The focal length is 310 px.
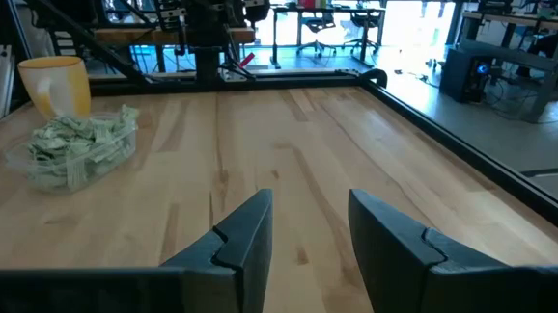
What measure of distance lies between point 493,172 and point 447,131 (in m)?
0.12

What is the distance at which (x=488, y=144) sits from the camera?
2229mm

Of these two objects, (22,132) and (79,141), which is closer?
(79,141)

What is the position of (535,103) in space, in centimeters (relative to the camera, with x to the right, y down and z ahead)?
(217.8, -45.0, 258.3)

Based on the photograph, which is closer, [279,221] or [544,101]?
[279,221]

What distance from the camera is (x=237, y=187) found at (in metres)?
0.38

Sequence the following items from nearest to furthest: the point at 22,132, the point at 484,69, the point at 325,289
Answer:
1. the point at 325,289
2. the point at 22,132
3. the point at 484,69

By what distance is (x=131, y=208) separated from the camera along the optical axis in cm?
34.7

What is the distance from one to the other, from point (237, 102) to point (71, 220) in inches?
15.41

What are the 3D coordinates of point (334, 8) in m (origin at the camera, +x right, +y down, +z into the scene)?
(0.708, -1.888, 3.945)

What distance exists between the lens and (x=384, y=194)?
372mm

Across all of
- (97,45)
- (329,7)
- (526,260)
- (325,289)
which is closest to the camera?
(325,289)

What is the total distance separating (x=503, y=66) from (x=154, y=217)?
3820mm

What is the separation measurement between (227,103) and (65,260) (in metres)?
0.43

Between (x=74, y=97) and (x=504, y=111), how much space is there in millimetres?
3371

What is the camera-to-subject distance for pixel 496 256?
285 millimetres

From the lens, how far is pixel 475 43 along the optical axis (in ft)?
9.86

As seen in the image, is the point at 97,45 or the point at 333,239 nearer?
the point at 333,239

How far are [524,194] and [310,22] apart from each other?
168.11 inches

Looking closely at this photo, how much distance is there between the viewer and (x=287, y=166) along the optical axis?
42.9 centimetres

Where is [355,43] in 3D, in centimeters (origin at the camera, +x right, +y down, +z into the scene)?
(108.5, -159.3, 438.7)

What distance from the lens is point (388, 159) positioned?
0.45 metres

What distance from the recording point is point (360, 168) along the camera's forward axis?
0.42 m
